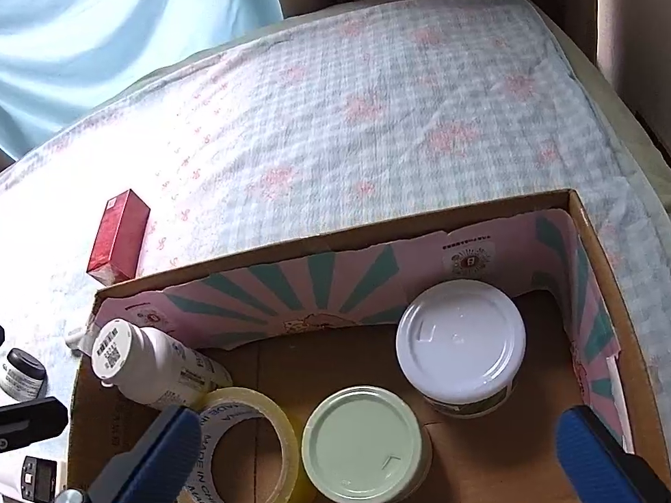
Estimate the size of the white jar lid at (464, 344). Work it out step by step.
Physical span ~ 6.9 cm
Endpoints: (418, 391), (510, 299)
Span in the image = sqrt((510 - 418)**2 + (391 - 299)**2) = 130 px
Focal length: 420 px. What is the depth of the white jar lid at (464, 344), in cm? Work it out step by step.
Depth = focal length * physical span / span in the image = 420 * 6.9 / 130 = 22.3 cm
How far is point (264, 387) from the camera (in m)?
0.290
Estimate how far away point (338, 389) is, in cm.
27.7
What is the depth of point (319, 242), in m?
0.219
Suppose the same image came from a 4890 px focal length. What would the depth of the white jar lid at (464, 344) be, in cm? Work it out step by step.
Depth = focal length * physical span / span in the image = 4890 * 6.9 / 130 = 259.5 cm
